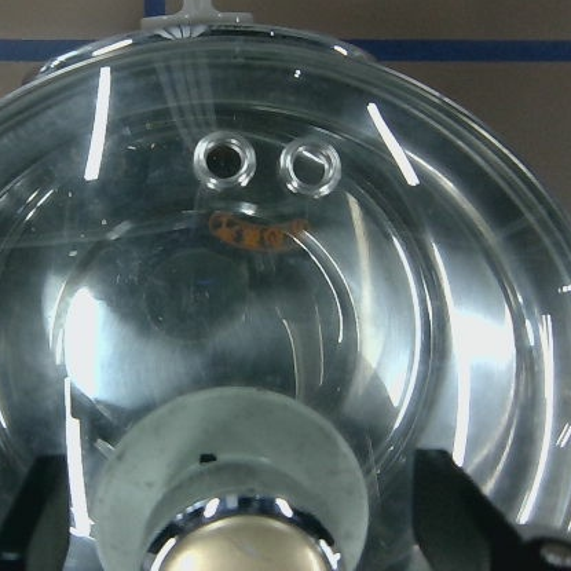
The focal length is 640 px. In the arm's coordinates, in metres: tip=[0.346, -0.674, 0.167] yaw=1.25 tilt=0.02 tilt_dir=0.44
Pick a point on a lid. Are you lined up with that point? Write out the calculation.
Lid: pixel (224, 264)
Going straight down, the gripper lands at: (238, 475)
Error right in the picture ≈ 0.002 m
Error up in the picture ≈ 0.041 m
Picture right, in the arm's axes = (cos(yaw), sin(yaw)) = (cos(1.25), sin(1.25)) = (0.315, 0.949)
Picture up, in the arm's axes = (-sin(yaw), cos(yaw)) = (-0.949, 0.315)
Move = error right × picture right + error up × picture up = 0.002 × (0.315, 0.949) + 0.041 × (-0.949, 0.315) = (-0.038, 0.015) m
New position = tip + move = (0.346, -0.674) + (-0.038, 0.015) = (0.308, -0.659) m
Distance to move = √((-0.038)² + 0.015²) = 0.041 m
Lined up (within 0.02 m)? 0.041 ≥ 0.02, so no
